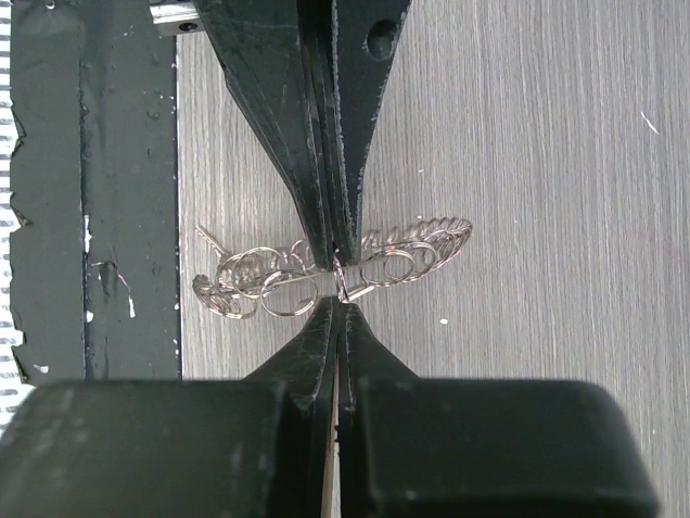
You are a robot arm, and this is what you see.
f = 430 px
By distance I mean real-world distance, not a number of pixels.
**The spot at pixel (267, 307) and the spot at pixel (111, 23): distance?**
Just about 0.219m.

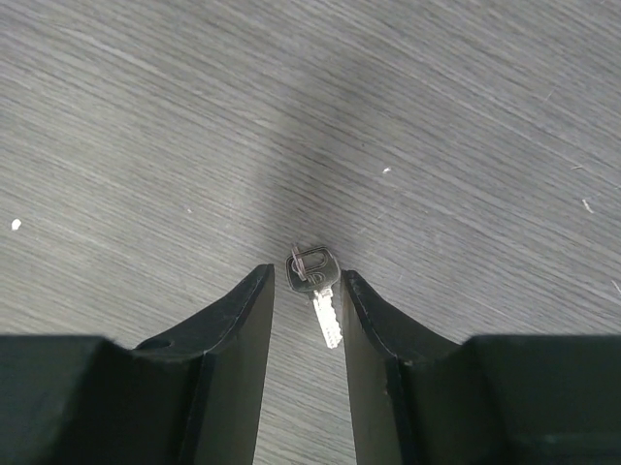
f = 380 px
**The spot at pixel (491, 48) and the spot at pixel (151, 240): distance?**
Just about 0.172m.

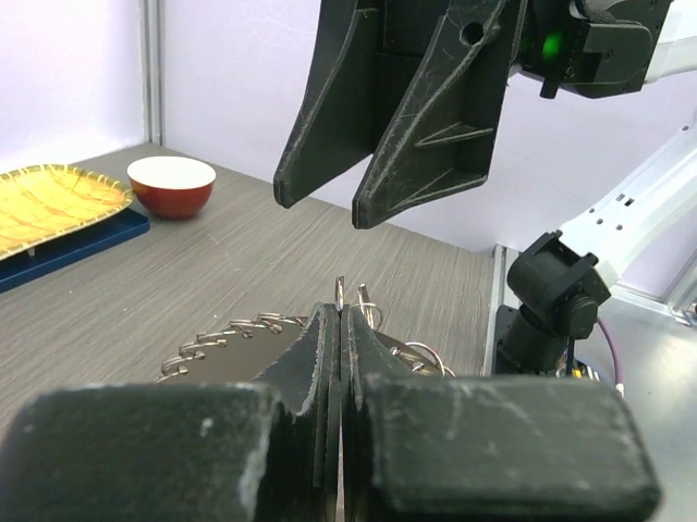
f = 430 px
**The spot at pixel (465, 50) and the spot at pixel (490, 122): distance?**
Just about 0.036m.

